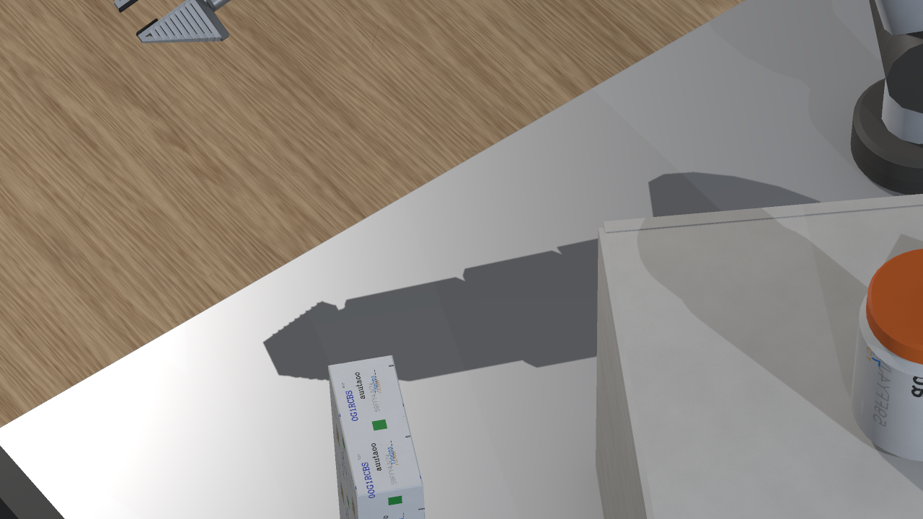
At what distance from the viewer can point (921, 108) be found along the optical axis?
226.7cm

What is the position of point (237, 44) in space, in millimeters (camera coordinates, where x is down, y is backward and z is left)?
(-218, -3452, 227)

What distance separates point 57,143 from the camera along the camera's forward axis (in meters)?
3.364

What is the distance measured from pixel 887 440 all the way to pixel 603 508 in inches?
12.08

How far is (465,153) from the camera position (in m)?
3.343

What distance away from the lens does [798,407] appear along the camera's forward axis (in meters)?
1.912

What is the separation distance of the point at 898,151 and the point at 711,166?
0.131 metres

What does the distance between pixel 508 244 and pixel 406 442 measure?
36.1cm

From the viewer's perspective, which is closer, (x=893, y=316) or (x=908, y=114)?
(x=893, y=316)

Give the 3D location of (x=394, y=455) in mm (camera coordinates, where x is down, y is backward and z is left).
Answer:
(113, -1963, 39)

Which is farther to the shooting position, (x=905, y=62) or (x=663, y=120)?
(x=663, y=120)

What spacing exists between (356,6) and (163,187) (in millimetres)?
310

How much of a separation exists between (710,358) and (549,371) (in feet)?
0.995

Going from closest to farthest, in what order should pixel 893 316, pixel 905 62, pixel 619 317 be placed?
pixel 893 316 < pixel 619 317 < pixel 905 62

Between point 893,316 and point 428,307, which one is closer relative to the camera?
point 893,316

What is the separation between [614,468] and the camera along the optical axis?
2.037 meters

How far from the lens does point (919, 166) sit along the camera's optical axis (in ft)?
7.546

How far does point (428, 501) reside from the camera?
215.9cm

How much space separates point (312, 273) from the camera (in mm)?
2290

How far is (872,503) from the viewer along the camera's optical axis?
186.5 centimetres

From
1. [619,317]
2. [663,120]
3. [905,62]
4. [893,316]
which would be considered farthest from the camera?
[663,120]

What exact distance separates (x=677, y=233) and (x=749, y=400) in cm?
13.2

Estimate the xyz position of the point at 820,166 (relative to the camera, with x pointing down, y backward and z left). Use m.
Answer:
(-0.064, -2.346, -0.248)
